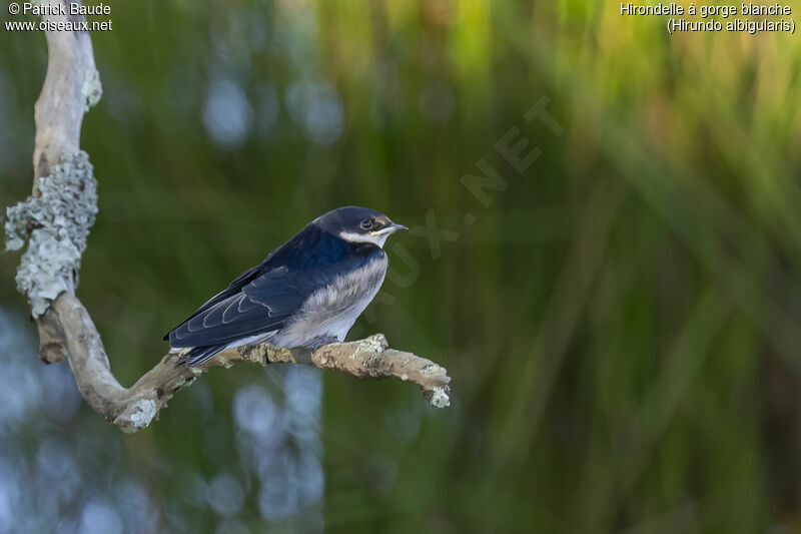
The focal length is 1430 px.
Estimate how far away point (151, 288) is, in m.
0.83
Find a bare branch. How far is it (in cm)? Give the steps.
Pixel: (181, 377)
Opposite edges: (70, 365), (449, 377)
Size in the image = sqrt((449 - 70)**2 + (377 - 365)**2) = 379 px
Actual size ~ 17.0 cm
Depth = focal length * actual size / size in the image = 1430 * 17.0 / 379 = 64.1 cm
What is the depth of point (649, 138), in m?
0.79
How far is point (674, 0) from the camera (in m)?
0.80
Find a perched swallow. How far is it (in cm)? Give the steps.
Pixel: (296, 289)
Opposite edges: (178, 361), (405, 226)
Size in the image = sqrt((405 - 178)**2 + (361 - 226)**2) = 264 px
Actual size ~ 12.9 cm
Depth = focal length * actual size / size in the image = 1430 * 12.9 / 264 = 69.9 cm
